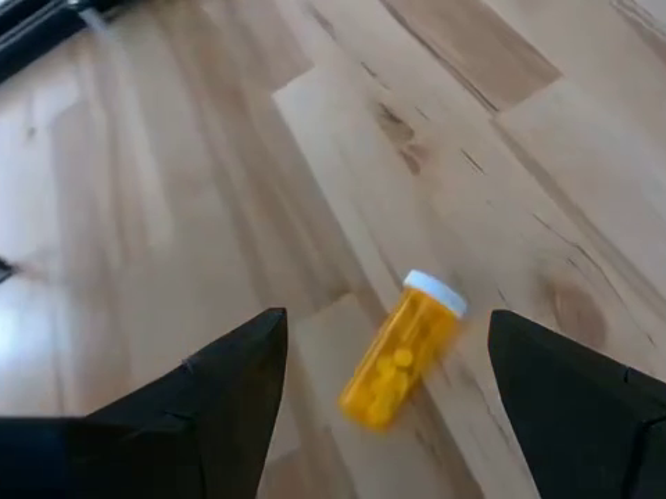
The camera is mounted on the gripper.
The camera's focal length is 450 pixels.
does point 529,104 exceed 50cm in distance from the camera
no
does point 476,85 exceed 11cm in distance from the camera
yes
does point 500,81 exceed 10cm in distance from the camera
yes
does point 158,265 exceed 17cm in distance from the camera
yes
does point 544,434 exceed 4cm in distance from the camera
yes
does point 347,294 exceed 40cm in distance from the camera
no
